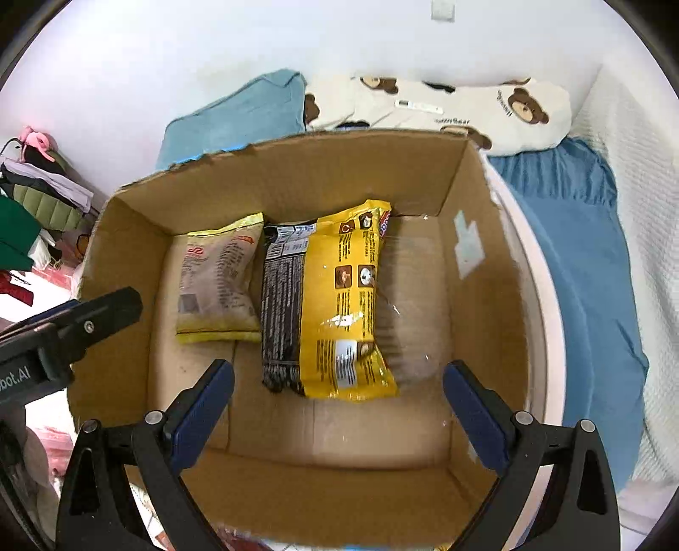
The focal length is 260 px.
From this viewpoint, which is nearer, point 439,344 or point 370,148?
point 370,148

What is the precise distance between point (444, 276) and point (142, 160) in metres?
1.64

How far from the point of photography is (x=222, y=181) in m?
0.19

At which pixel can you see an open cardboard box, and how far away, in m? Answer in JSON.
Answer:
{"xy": [487, 271], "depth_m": 0.144}

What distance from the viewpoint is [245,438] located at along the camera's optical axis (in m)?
0.20

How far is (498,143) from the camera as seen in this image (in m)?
0.61

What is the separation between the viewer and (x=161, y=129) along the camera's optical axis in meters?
0.89

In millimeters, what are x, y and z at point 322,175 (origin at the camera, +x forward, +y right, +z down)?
(191, -12, -88)

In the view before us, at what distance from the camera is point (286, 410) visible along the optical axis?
0.669 feet

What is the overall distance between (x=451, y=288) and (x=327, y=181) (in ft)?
0.44

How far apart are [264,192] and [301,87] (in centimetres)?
82.4

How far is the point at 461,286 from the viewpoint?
184 mm

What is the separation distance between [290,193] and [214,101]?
1.04 meters

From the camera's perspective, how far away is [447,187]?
194 mm

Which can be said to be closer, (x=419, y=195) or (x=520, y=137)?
(x=419, y=195)

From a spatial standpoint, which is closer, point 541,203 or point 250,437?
point 250,437

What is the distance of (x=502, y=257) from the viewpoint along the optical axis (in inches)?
4.98

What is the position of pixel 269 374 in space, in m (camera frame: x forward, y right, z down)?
(0.190, -0.053, 0.067)
